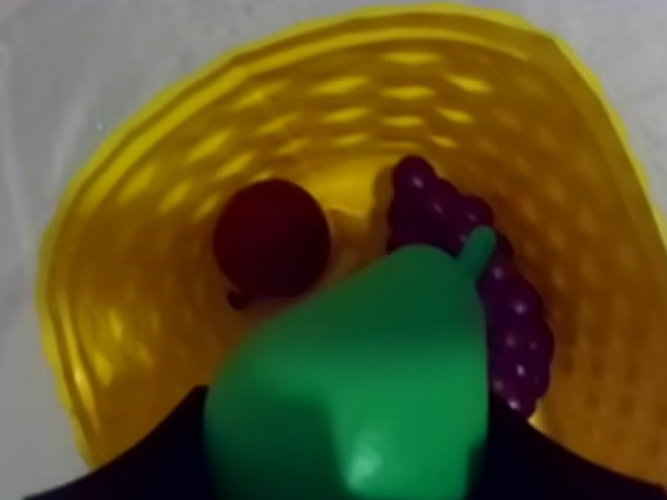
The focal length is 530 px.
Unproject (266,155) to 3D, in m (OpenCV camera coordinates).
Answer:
(-0.027, -0.038, 0.209)

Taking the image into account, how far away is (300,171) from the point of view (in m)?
0.224

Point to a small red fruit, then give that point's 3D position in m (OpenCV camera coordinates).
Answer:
(270, 239), at (-0.026, -0.004, 0.214)

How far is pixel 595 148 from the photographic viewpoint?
0.491 ft

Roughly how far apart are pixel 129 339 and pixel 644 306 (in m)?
0.183

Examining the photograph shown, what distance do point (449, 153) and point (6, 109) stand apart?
28.3 cm

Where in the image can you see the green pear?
(359, 388)

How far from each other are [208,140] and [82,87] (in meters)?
0.154

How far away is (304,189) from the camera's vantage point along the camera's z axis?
0.221m

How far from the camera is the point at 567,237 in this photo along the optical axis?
0.179 m

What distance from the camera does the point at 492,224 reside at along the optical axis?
0.210m

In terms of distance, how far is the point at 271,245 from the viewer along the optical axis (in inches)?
8.44

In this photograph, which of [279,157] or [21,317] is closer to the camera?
[279,157]

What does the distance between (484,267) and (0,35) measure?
350 mm

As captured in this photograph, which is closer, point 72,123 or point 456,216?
point 456,216

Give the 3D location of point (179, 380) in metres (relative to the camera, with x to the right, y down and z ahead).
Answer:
(-0.061, 0.052, 0.200)

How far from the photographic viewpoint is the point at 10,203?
0.287 metres

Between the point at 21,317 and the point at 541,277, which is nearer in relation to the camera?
the point at 541,277

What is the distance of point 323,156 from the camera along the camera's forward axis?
21.9cm
